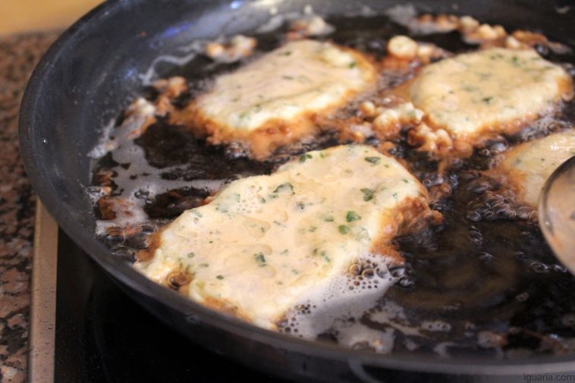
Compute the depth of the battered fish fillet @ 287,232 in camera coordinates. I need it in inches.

14.2 in, roughly.

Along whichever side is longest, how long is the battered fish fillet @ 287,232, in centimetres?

close to 10.0 cm

